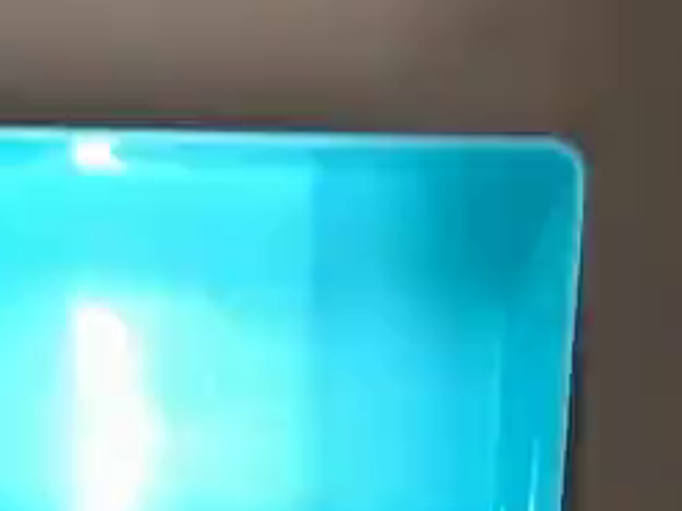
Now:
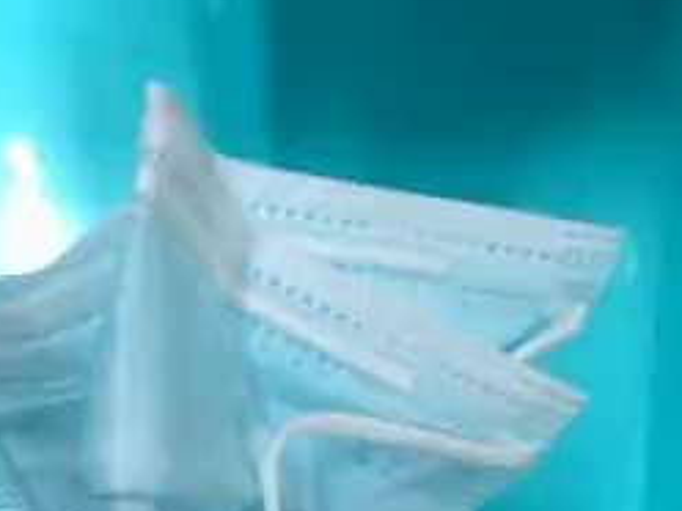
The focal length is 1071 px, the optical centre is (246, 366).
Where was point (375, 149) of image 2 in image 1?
[359, 296]
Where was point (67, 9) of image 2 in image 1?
[214, 214]
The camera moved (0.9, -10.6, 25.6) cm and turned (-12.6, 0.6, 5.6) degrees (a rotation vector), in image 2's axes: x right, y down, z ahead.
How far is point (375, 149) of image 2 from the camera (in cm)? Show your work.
Same point in image 1: (359, 296)
Lens distortion: small
Corrected for the turn = (359, 296) rotated by (12.6, -0.6, -5.6) degrees = (333, 42)
Disparity in y = 42 - 149 = -107 px
Pixels from centre = 42 - 366 = -324 px
Depth = (focal length · move down - pixels from centre · move ahead) / disparity = (1071 · (-10.6) - (-324) · 25.6) / (-107) = (-11352.6 - (-8294.4)) / (-107) = -3058.2 / (-107) = 28.6 cm
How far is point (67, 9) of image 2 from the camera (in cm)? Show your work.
Same point in image 1: (214, 214)
Lens distortion: small
Corrected for the turn = (214, 214) rotated by (12.6, -0.6, -5.6) degrees = (173, -33)
Disparity in x = 173 - 67 = 106 px
Pixels from centre = 173 - 246 = -73 px
Depth = (focal length · move right - pixels from centre · move ahead) / disparity = (1071 · 0.9 - (-73) · 25.6) / 106 = (963.9 - (-1868.8)) / 106 = 2832.7 / 106 = 26.7 cm
